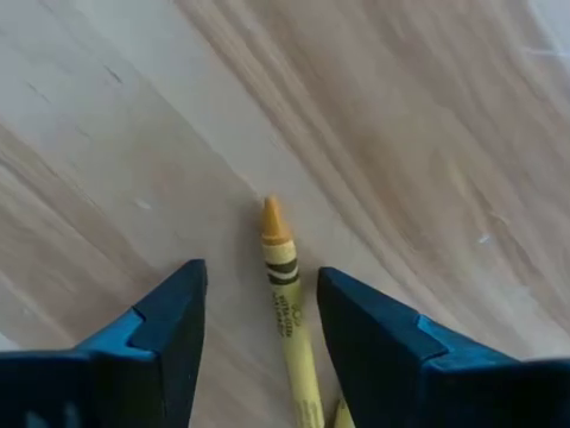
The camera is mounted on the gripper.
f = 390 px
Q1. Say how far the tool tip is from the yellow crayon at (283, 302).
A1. 0.7 cm.

